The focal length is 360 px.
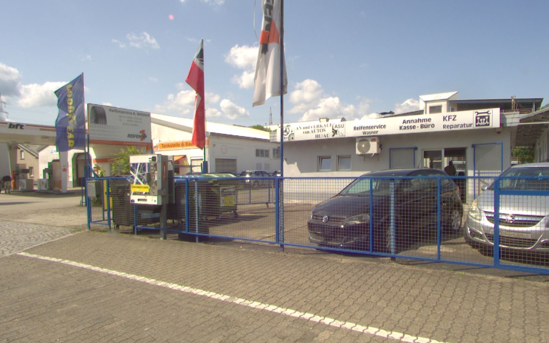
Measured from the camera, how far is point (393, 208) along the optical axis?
16.9 feet

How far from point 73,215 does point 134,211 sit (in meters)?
5.89

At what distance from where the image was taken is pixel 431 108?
75.0m

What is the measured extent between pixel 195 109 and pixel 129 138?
123 inches

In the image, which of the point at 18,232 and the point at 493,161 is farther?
the point at 493,161

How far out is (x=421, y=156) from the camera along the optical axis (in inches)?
543

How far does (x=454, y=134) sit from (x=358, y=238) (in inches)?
359

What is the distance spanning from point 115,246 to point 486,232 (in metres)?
6.58

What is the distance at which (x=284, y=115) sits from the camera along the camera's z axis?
20.7ft

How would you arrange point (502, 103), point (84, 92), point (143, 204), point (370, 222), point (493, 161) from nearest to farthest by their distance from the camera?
point (370, 222) < point (143, 204) < point (493, 161) < point (84, 92) < point (502, 103)

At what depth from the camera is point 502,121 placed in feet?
38.7

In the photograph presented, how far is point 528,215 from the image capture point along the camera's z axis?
4.25 m

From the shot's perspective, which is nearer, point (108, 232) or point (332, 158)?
point (108, 232)

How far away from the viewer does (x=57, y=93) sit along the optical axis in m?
17.7

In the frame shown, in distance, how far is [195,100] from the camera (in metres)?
13.1

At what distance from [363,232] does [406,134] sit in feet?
31.6

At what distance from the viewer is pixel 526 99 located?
209 feet

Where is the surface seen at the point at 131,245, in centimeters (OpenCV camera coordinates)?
(-279, 140, 722)

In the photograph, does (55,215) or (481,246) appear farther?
(55,215)

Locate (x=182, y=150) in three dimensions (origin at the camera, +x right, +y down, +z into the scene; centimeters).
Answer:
(-805, -176, 3233)

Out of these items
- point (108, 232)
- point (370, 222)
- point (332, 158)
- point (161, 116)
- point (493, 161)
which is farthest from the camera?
point (161, 116)

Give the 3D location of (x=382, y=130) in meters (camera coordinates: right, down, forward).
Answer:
(4.23, -1.53, 13.95)

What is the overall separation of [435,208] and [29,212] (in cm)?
1514
